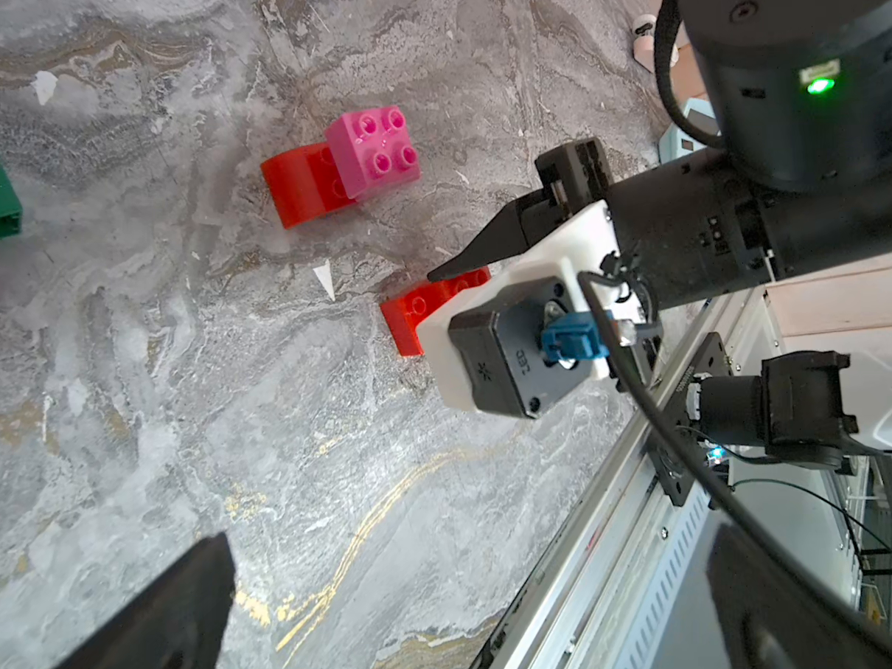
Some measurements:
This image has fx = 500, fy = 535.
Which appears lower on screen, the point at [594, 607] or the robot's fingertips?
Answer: the point at [594, 607]
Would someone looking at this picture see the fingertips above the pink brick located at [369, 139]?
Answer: no
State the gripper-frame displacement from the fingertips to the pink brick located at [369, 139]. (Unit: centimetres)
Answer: left: 4.5 centimeters / up: 3.7 centimeters / forward: 15.8 centimeters
